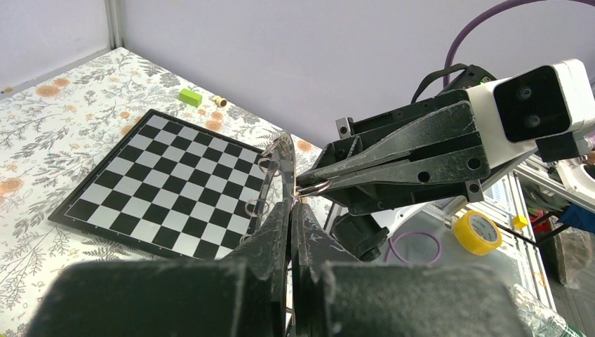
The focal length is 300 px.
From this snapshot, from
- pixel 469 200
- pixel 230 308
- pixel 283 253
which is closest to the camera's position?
pixel 230 308

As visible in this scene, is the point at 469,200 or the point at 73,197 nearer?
the point at 469,200

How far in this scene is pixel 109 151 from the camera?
0.605 metres

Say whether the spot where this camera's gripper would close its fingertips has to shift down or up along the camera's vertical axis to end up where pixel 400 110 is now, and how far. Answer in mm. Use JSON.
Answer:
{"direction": "up", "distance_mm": 63}

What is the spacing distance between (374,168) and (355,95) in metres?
0.575

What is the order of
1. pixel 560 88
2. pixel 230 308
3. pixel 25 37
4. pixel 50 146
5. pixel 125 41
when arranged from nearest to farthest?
pixel 230 308, pixel 560 88, pixel 50 146, pixel 25 37, pixel 125 41

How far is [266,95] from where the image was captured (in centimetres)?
80.3

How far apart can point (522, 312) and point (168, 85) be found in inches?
38.91

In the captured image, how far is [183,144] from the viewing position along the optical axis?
0.651m

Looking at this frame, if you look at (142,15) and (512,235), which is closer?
(142,15)

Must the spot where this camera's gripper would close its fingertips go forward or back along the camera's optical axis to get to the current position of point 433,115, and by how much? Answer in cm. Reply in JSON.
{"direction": "forward", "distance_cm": 4.4}

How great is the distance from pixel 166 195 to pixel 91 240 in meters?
0.135

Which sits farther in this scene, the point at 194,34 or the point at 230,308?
the point at 194,34

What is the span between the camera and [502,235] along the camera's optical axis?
32.99 inches

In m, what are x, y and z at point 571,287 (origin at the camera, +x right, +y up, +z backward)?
(1.852, -0.786, -2.031)

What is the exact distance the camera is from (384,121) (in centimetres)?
23.4

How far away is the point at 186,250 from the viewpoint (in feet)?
1.662

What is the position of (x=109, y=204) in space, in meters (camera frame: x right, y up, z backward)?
(-0.326, -0.057, -0.515)

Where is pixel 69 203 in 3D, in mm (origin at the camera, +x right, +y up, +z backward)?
(-380, -52, -495)

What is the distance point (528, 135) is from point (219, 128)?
2.173 feet

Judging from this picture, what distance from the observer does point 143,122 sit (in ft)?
2.149

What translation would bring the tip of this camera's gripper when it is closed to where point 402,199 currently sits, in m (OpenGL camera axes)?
(0.078, -0.001, -0.071)

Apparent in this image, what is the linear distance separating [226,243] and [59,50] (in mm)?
624

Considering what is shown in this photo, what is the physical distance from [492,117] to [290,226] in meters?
0.172

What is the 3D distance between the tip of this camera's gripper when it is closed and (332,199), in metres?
0.064

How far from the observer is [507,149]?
0.201 metres

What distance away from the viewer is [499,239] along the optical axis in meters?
0.746
